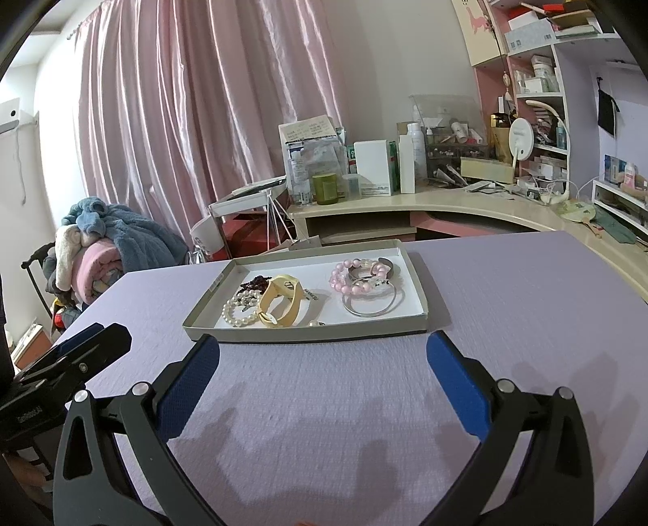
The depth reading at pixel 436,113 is 0.860 m.
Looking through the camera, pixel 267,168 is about 1.013 m away.
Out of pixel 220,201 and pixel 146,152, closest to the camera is pixel 220,201.
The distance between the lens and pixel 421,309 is 0.274 m.
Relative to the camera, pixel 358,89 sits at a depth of 0.885 m.
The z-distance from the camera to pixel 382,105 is 0.915 m.
